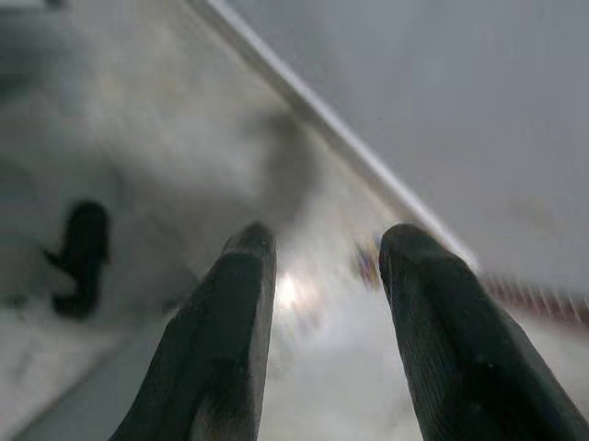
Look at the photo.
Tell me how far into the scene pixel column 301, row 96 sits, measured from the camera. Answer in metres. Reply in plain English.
Somewhere near 0.580m.
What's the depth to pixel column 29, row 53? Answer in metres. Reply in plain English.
It's 0.725m away.
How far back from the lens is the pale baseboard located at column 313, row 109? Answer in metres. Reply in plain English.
0.580m, roughly.
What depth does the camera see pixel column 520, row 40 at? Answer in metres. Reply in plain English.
Approximately 0.203m.
